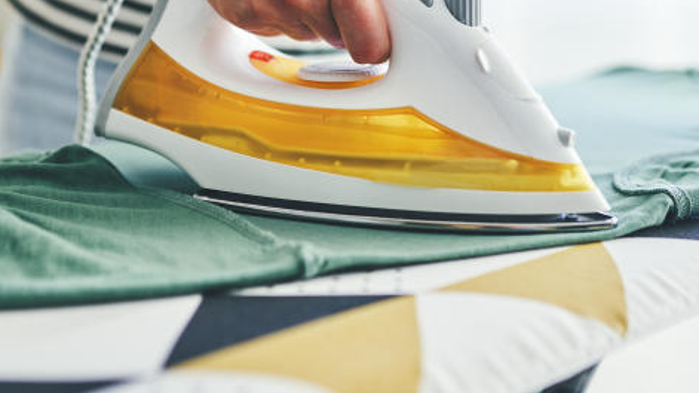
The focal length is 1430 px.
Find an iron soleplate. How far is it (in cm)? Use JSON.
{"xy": [405, 217], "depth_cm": 72.9}
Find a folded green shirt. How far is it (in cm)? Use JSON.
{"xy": [218, 248], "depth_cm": 66.8}
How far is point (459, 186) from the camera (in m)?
0.732
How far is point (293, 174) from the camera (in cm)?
74.9
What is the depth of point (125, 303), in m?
0.604
